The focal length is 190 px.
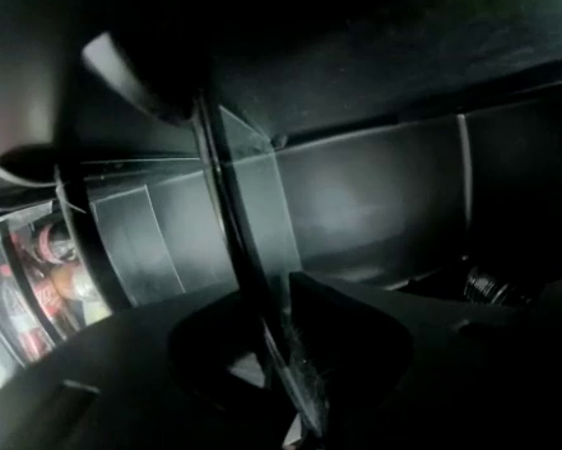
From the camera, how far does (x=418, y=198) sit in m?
0.266

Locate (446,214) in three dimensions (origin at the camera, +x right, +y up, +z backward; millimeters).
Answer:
(282, 4, -271)

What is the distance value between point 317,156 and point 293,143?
3.9 cm

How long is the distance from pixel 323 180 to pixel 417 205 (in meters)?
0.163

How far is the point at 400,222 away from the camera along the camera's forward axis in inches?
11.05

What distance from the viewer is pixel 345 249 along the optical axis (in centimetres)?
29.9

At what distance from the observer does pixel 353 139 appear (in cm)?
24.1

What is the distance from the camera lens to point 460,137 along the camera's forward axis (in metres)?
0.226

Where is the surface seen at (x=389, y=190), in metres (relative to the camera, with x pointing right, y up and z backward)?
(0.164, 0.047, -0.264)

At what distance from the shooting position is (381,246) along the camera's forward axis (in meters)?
0.296

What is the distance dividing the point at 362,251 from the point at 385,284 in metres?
0.085

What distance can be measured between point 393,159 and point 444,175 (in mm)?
102

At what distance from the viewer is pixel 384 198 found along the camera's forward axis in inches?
10.58

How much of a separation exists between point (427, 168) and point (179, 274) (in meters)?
0.450

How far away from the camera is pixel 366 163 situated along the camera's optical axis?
252 millimetres

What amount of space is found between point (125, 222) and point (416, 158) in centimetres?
50.1

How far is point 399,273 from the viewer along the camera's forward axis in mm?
311

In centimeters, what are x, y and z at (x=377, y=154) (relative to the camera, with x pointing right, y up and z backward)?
(14.1, 9.7, -24.7)
